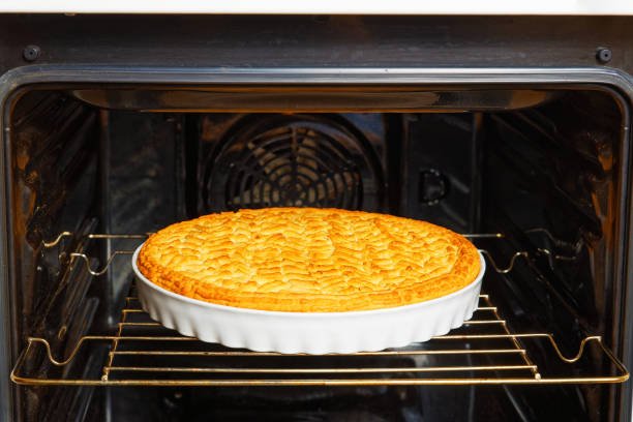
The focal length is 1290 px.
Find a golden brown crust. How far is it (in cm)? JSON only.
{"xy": [308, 261], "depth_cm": 106.3}
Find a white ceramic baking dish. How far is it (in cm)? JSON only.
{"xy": [309, 323], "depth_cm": 96.1}
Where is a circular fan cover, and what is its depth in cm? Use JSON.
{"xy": [292, 168], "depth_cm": 124.9}
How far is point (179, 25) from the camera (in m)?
0.932
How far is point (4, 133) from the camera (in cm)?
93.1
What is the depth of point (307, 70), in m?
0.937
